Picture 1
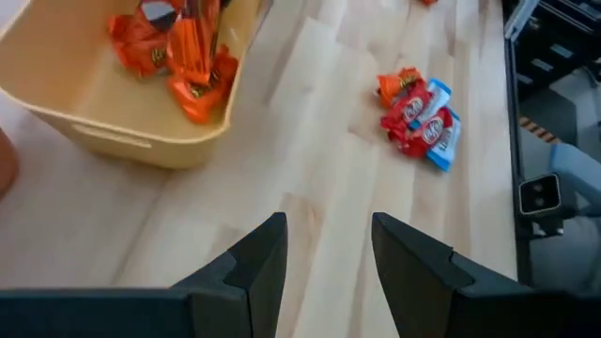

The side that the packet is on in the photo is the right.
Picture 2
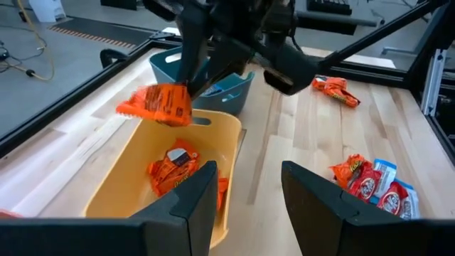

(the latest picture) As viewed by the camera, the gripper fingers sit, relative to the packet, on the right.
